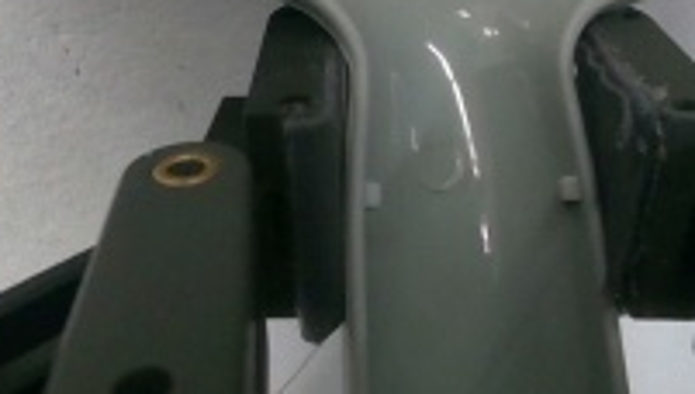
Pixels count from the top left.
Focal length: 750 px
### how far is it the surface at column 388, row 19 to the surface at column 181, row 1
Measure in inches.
2.6 in

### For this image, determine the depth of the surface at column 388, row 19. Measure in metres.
0.099 m

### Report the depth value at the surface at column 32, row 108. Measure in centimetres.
14.5 cm

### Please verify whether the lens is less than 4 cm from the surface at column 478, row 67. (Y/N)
N

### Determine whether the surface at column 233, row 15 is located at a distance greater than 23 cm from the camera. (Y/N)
N

